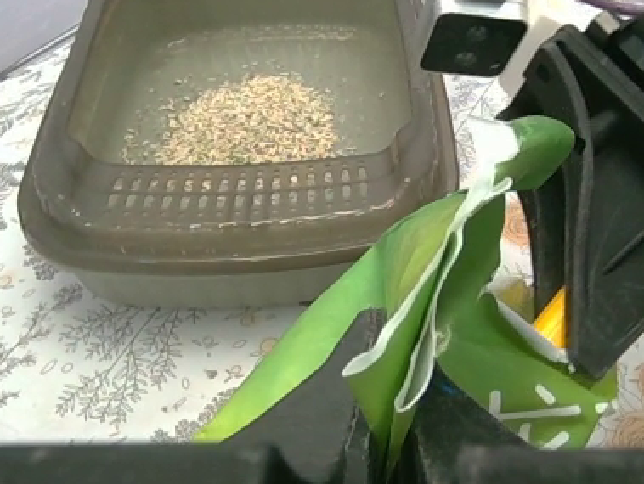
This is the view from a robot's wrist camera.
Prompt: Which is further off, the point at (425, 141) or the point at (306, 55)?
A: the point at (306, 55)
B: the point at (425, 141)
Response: A

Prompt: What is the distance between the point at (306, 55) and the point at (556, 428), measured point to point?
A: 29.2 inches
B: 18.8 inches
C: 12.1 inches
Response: B

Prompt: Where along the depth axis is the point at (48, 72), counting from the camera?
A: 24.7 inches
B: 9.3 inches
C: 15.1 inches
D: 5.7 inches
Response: A

